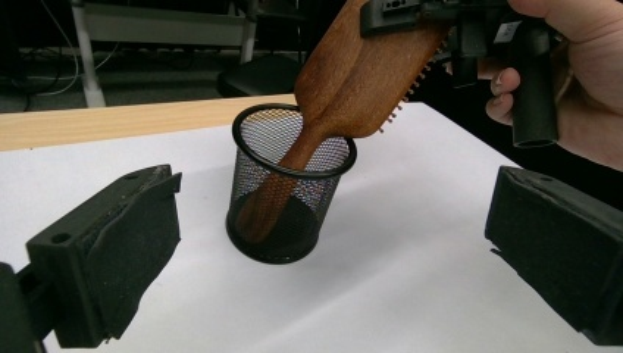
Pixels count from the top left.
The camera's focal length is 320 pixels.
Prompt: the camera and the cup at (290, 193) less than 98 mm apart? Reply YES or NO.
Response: NO.

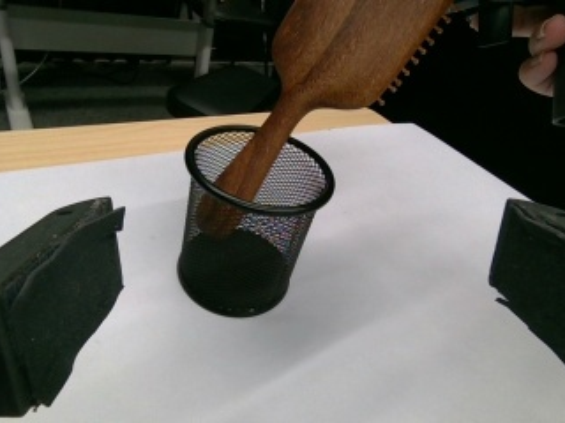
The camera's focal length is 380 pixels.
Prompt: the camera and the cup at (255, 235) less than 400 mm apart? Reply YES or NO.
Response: YES.

